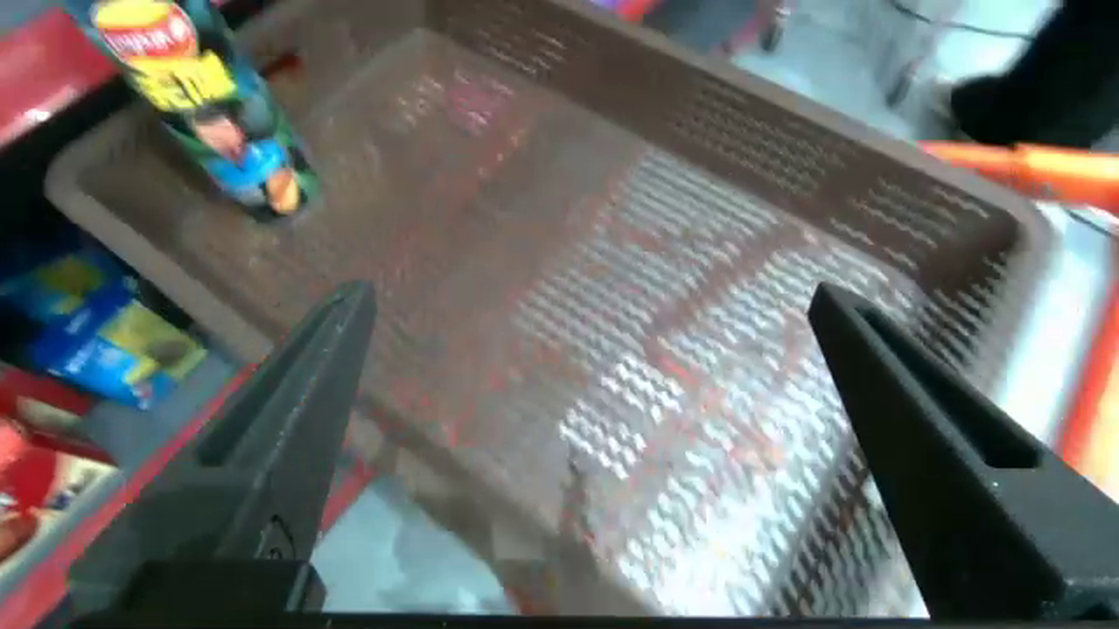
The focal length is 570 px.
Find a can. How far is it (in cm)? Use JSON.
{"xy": [165, 37], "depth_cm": 29.3}
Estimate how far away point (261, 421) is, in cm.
8.0
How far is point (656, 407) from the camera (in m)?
0.366
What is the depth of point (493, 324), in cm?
39.4
